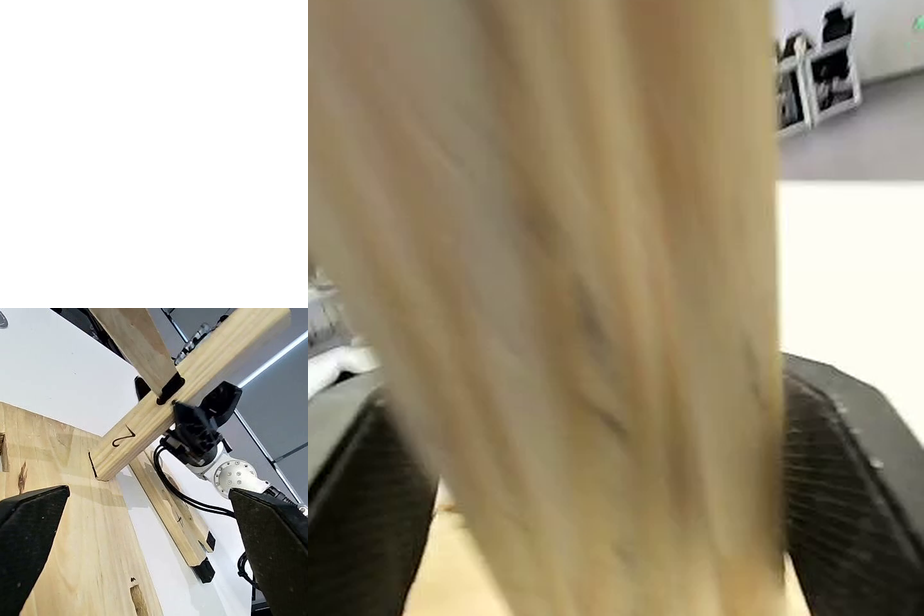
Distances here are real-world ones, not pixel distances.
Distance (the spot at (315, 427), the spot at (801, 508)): 67 mm.
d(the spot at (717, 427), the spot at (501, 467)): 28 mm.
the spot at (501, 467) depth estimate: 63 mm.
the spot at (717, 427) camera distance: 63 mm.
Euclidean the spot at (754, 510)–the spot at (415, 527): 50 mm.
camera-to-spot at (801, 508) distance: 72 mm.
